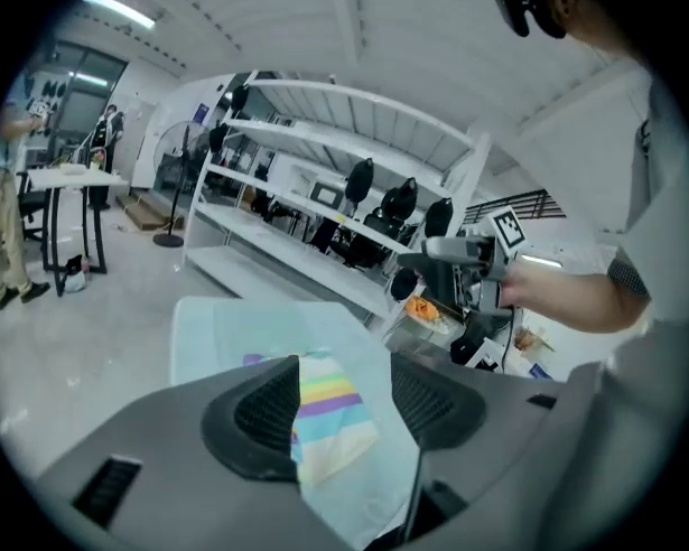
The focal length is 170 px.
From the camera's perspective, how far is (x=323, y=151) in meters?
1.133

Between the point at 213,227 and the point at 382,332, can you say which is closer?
the point at 382,332

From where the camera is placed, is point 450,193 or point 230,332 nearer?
point 230,332

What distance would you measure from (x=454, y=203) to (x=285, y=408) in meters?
1.159

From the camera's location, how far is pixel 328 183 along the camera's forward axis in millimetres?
1134

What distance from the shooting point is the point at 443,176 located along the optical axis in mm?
1310

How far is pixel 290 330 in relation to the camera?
0.476 metres

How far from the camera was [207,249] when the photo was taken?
5.074ft

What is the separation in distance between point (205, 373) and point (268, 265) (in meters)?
1.762

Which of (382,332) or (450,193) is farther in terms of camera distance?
(382,332)

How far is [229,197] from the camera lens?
4676 mm

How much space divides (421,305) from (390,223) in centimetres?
65.8

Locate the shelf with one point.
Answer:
[278,261]

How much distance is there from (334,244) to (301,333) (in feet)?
5.118

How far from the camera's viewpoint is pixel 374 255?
194.6 centimetres

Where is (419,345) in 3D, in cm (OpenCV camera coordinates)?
(84.3, 78.7, 172.2)

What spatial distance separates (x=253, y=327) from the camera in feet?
1.354

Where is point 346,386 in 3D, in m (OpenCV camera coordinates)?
(0.006, 0.278, 0.375)
